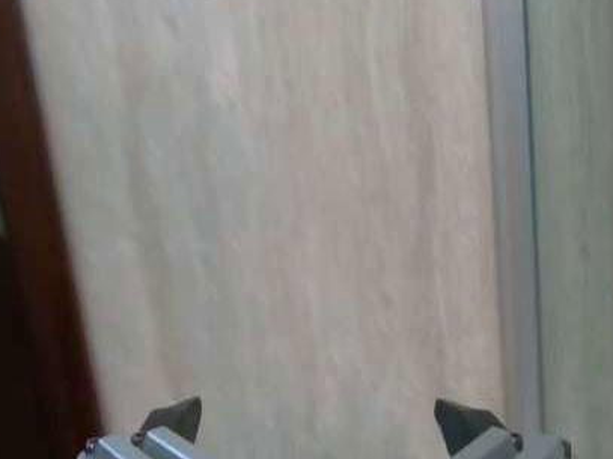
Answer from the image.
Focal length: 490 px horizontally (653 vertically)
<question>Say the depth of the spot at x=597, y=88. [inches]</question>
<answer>approx. 23.0 in</answer>
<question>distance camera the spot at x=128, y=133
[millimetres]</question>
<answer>approx. 550 mm</answer>
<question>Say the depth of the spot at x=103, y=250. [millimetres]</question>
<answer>approx. 565 mm</answer>
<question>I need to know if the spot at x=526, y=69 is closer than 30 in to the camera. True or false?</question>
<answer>true</answer>
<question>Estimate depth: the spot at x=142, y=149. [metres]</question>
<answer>approx. 0.553 m</answer>
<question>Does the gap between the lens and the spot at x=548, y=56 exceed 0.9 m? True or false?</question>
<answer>false</answer>
